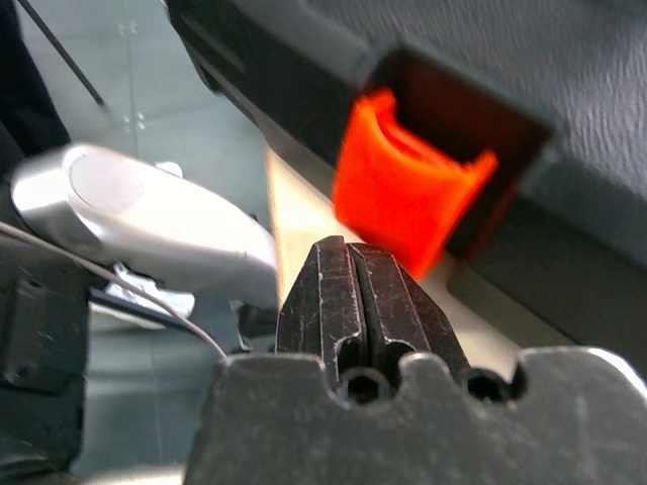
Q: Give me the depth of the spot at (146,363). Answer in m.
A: 0.889 metres.
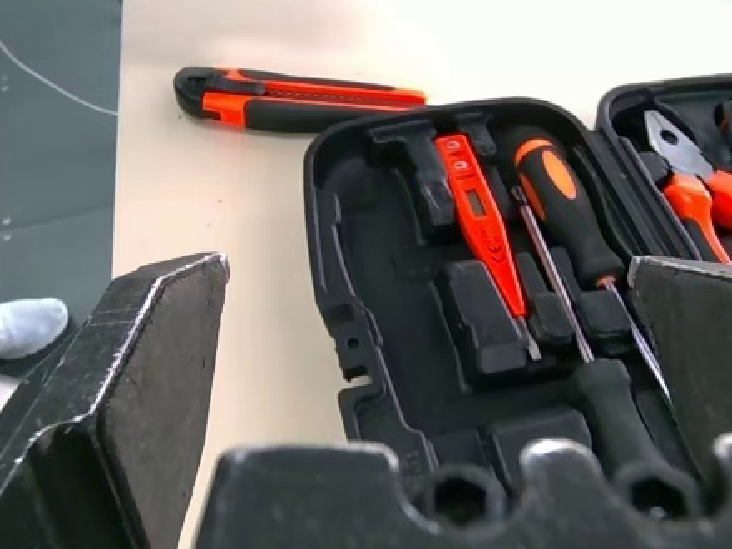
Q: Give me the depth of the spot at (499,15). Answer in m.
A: 0.422 metres.
